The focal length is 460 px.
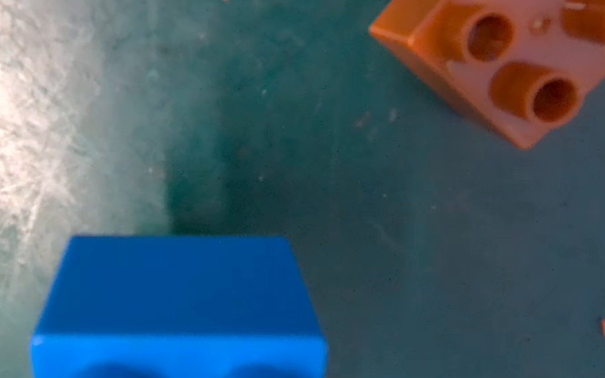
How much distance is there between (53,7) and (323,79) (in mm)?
60

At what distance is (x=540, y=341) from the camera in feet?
0.476

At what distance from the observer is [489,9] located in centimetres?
8.6

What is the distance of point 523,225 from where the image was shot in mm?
130

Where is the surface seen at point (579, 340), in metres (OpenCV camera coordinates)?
(0.067, 0.036, 0.147)

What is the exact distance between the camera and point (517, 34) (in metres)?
0.088

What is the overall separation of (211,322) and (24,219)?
6.5 centimetres

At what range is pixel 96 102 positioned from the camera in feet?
0.306

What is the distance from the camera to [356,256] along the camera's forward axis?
123 mm

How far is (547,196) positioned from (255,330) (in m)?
0.090

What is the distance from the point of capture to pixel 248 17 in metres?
0.096

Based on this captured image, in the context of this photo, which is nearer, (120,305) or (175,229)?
(120,305)

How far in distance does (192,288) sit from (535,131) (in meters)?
0.069

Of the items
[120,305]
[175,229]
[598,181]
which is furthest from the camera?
[598,181]

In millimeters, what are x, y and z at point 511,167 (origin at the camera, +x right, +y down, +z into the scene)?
(44, -5, 124)

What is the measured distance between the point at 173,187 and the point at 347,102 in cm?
4.3

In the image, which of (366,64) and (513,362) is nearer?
(366,64)

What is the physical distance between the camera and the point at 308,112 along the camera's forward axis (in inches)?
4.20

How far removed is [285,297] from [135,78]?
0.055 meters

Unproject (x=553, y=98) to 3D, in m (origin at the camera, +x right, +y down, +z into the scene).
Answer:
(0.042, -0.015, 0.097)

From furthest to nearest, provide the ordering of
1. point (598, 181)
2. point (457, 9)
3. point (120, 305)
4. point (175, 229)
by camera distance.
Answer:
point (598, 181) > point (175, 229) > point (457, 9) > point (120, 305)

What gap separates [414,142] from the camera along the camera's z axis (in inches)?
4.55

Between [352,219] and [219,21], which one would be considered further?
[352,219]
